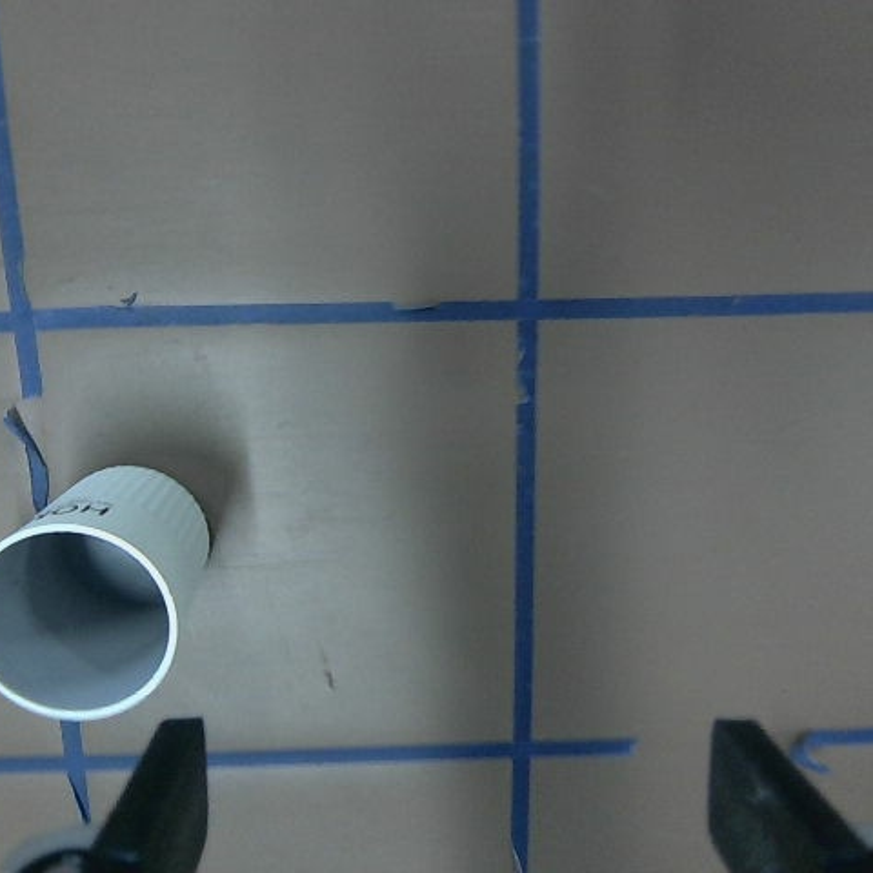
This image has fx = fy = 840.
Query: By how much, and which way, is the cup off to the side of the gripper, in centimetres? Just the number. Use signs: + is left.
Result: +16
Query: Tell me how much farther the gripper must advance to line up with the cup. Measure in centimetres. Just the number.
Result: 23
